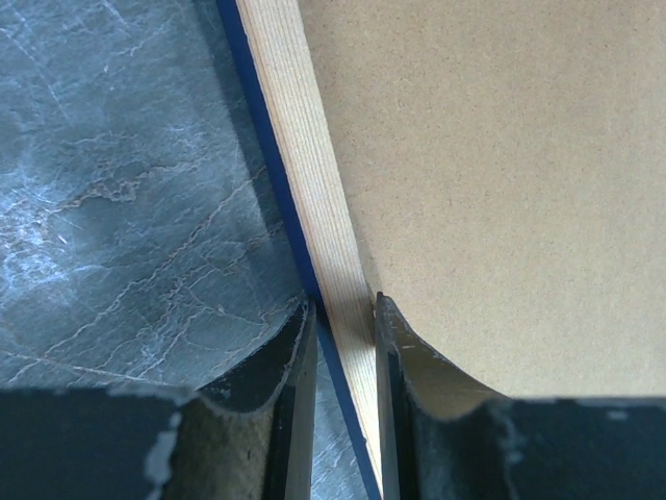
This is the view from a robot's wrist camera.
- So how far away from us is pixel x=598, y=233 in this picture? I need it in centimetres.
- 20.2 centimeters
- So how far away from us is pixel x=189, y=122 in this picture? I need it in centimetres.
- 12.5 centimeters
- So how far away from us is pixel x=579, y=382 in this picture? I need it in centimetres.
- 22.5 centimeters
